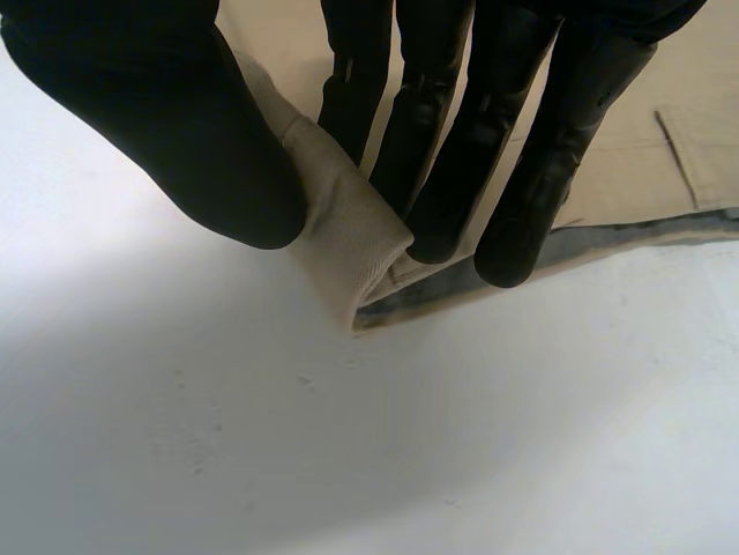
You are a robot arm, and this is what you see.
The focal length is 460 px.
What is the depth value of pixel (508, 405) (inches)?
8 in.
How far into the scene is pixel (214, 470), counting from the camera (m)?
0.17 m.
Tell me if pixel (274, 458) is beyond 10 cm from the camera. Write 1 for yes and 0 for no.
1
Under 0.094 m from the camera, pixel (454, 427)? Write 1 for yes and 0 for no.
0
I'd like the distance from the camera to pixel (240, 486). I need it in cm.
17 cm.
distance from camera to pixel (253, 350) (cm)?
18 cm.
